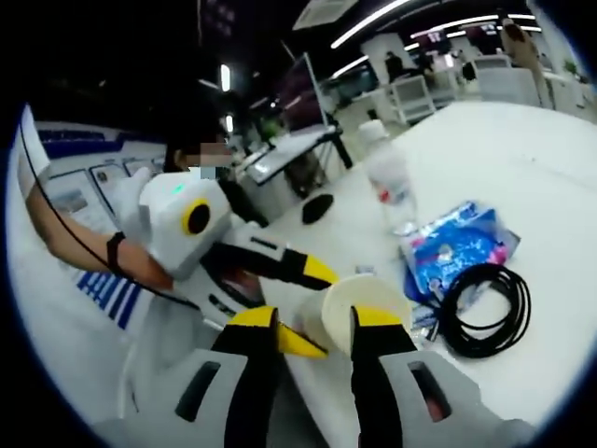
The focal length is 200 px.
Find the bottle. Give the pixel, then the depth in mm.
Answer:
(390, 182), 237 mm

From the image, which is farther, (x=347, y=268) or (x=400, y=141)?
(x=400, y=141)

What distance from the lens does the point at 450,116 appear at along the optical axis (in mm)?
574

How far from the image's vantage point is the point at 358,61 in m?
3.258

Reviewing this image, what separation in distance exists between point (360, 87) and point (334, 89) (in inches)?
24.33

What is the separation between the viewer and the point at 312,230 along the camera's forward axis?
43.4 centimetres

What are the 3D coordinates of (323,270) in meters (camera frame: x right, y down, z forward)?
(0.013, 0.044, 0.165)

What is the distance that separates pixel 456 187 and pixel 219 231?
15.23 inches

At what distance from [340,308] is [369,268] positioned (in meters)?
0.150

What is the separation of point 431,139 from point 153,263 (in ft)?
2.298

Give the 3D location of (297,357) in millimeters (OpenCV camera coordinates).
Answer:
(-13, 176, 206)

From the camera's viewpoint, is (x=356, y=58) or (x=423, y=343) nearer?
(x=423, y=343)

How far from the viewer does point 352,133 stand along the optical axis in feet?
13.383

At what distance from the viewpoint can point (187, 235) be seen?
0.111 metres

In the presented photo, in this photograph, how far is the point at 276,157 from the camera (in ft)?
1.951

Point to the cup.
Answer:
(368, 294)

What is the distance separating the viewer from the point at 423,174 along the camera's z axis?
15.11 inches

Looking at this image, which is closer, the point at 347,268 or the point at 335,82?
the point at 347,268

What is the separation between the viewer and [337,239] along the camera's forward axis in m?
0.365
